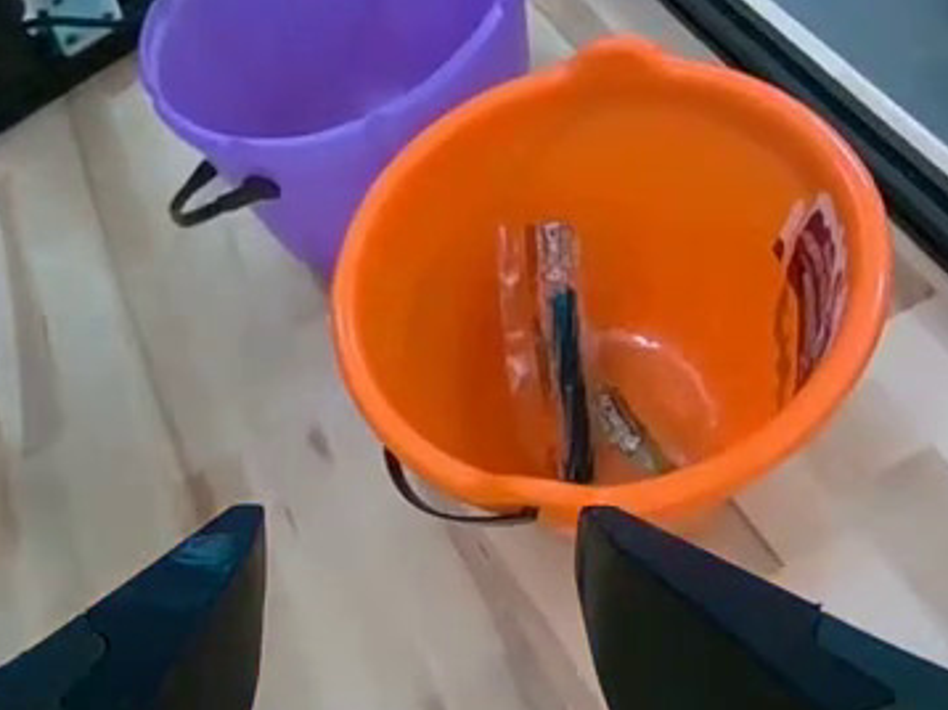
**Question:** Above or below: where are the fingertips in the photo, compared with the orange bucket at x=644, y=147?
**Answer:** below

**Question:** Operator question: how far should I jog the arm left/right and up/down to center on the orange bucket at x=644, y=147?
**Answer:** right: 0.092m and up: 0.034m

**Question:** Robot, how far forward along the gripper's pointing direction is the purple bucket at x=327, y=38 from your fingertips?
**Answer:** 0.412m

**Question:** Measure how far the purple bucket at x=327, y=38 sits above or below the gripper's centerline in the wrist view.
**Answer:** up: 0.078m

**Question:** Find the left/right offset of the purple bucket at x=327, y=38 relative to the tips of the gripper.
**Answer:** left: 0.030m

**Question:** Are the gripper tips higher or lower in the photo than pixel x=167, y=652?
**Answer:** higher

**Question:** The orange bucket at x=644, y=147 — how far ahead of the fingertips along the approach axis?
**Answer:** 0.230m

